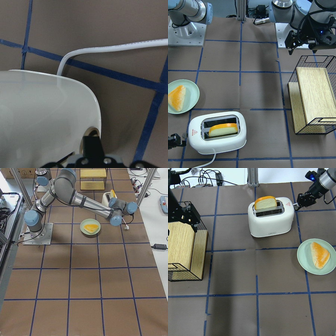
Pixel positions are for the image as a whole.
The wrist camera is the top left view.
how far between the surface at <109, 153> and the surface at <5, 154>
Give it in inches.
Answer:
roughly 6.1 inches
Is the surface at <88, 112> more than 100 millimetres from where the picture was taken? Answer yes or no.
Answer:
yes
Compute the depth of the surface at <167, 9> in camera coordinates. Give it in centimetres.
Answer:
roughly 18.7 centimetres
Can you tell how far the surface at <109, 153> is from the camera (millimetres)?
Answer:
roughly 240 millimetres
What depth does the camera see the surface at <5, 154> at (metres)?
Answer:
roughly 0.123 metres
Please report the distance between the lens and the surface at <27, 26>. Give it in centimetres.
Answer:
roughly 31.2 centimetres
